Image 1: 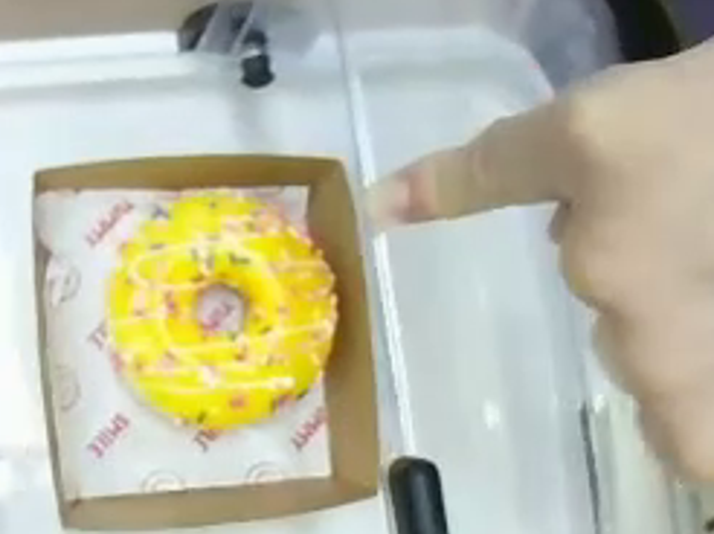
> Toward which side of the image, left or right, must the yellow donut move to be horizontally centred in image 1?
right
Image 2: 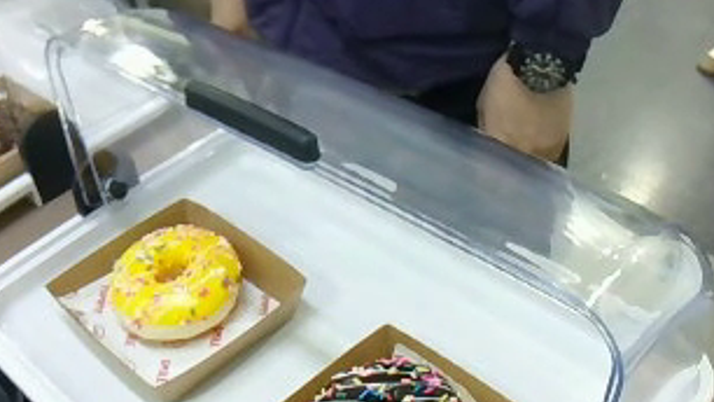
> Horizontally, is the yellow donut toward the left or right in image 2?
left
